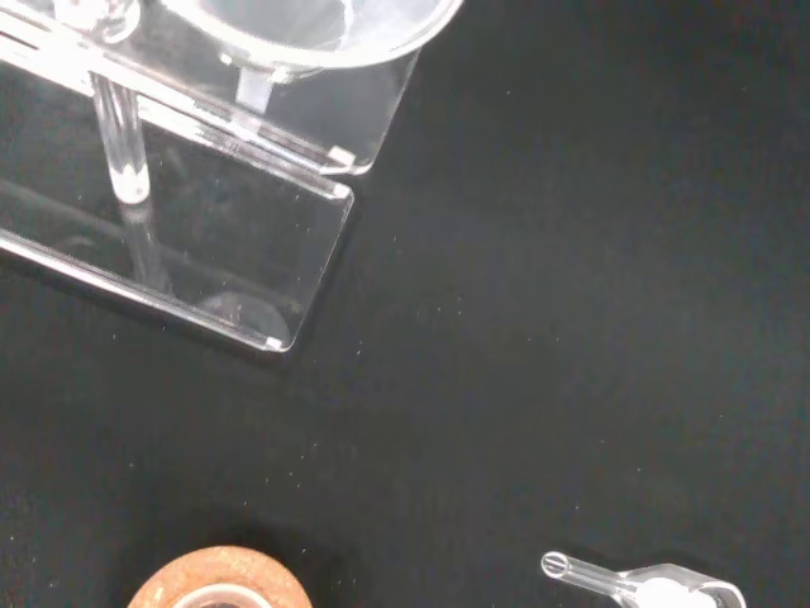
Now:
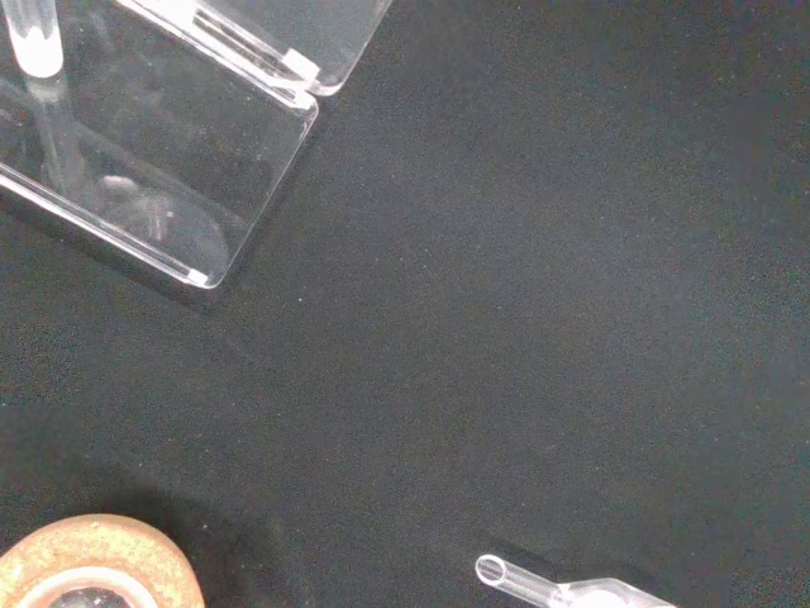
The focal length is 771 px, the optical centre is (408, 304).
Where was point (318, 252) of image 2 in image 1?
[368, 311]
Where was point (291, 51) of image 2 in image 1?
[335, 147]
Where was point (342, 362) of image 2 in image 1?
[400, 400]
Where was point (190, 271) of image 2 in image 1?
[267, 339]
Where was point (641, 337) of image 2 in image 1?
[659, 349]
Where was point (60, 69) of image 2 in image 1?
[147, 194]
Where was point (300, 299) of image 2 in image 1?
[359, 352]
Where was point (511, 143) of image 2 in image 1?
[519, 200]
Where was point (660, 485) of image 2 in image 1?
[698, 478]
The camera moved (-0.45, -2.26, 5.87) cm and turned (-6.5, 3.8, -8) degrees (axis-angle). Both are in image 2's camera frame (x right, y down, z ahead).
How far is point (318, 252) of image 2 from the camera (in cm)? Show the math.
Match in image 1: (368, 311)
Lens distortion: small
With the camera's turn undone = (368, 311) rotated by (6.5, -3.8, 8) degrees = (322, 214)
Parallax in y = 214 - 252 = -38 px
Pixels from centre = 214 - 304 = -90 px
Depth = (focal length × move down - pixels from centre × move ahead) / parallax = (771 × (-2.26) - (-90) × 5.87) / (-38) = (-1742.46 - (-528.3)) / (-38) = -1214.16 / (-38) = 32.0 cm
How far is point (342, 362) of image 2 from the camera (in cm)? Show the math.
Match in image 1: (400, 400)
Lens distortion: small
With the camera's turn undone = (400, 400) rotated by (6.5, -3.8, 8) degrees = (342, 307)
Parallax in y = 307 - 362 = -55 px
Pixels from centre = 307 - 304 = 3 px
Depth = (focal length × move down - pixels from centre × move ahead) / parallax = (771 × (-2.26) - 3 × 5.87) / (-55) = (-1742.46 - 17.61) / (-55) = -1760.07 / (-55) = 32.0 cm
